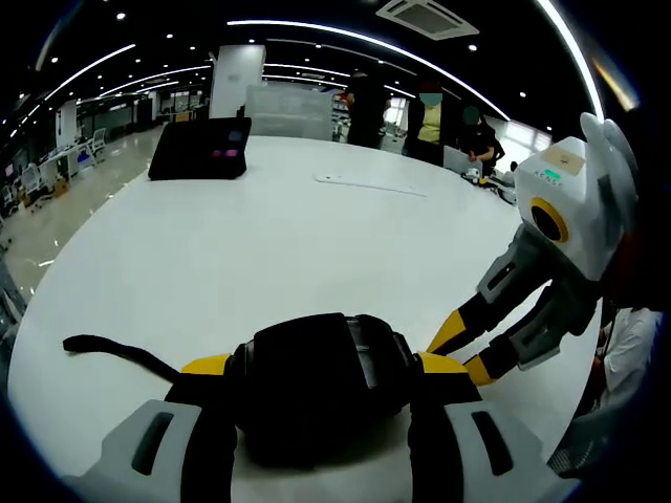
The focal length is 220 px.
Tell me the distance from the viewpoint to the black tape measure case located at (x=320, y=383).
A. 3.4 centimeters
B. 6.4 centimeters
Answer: B
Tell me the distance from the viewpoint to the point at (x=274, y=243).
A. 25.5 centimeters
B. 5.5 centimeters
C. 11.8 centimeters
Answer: A
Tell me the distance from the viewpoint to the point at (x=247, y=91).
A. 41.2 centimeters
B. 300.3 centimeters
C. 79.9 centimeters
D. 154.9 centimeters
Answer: C
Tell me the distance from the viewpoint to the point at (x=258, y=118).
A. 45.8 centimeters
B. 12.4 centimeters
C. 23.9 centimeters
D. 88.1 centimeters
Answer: D
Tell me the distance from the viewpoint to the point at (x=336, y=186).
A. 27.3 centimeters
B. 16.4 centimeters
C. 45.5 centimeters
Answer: C
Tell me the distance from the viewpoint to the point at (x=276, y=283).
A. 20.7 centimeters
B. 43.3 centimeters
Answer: A
